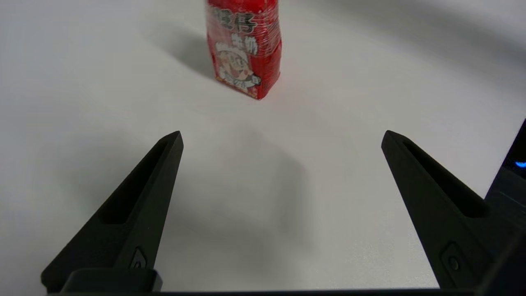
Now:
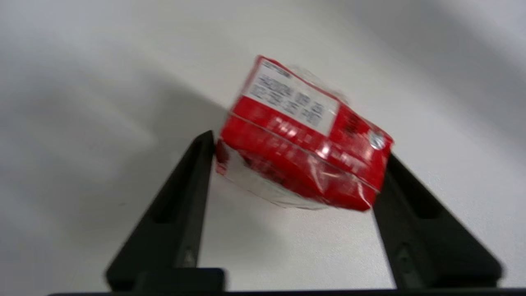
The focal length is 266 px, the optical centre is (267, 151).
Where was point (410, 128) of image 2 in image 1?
[356, 52]
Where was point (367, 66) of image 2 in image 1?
[324, 19]
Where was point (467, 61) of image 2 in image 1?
[403, 11]
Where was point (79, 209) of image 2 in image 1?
[132, 99]
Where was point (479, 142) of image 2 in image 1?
[416, 59]
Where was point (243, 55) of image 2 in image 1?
hidden
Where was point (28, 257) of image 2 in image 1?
[101, 123]
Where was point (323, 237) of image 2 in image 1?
[286, 117]
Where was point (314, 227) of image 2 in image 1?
[280, 111]
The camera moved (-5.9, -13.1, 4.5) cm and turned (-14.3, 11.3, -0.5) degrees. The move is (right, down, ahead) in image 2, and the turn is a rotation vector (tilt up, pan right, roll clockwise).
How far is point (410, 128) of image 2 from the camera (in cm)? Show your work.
Match in image 1: (356, 52)
Lens distortion: small
Without the rotation = (356, 52) rotated by (14.3, -11.3, 0.5) degrees = (309, -25)
Disparity in y = -25 - 128 = -153 px
Pixels from centre = -25 - 151 = -176 px
Depth = (focal length * move down - pixels from centre * move ahead) / disparity = (266 * (-13.1) - (-176) * 4.5) / (-153) = (-3484.6 - (-792)) / (-153) = -2692.6 / (-153) = 17.6 cm
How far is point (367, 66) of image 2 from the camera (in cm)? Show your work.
Match in image 1: (324, 19)
Lens distortion: small
Without the rotation = (324, 19) rotated by (14.3, -11.3, 0.5) degrees = (277, -72)
Disparity in y = -72 - 66 = -138 px
Pixels from centre = -72 - 151 = -223 px
Depth = (focal length * move down - pixels from centre * move ahead) / disparity = (266 * (-13.1) - (-223) * 4.5) / (-138) = (-3484.6 - (-1003.5)) / (-138) = -2481.1 / (-138) = 18.0 cm
